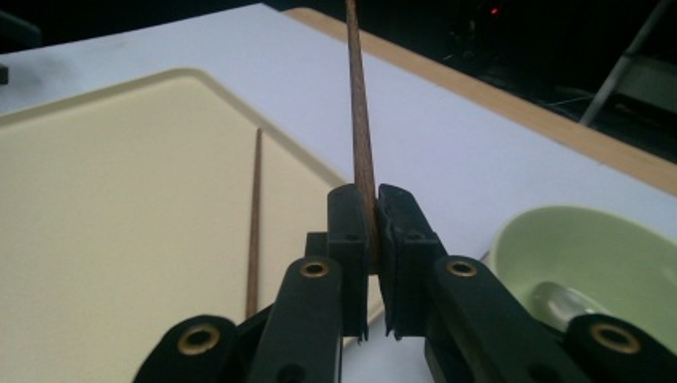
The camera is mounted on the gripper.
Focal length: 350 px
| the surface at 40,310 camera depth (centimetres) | 21.3 |
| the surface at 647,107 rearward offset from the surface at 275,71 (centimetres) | 112.5 |
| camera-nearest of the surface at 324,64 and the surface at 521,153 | surface at 521,153 |
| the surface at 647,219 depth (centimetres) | 29.6 |
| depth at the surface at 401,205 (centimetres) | 9.4 |
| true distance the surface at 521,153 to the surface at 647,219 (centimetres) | 11.5 |
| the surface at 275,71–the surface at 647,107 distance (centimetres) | 188.8 |
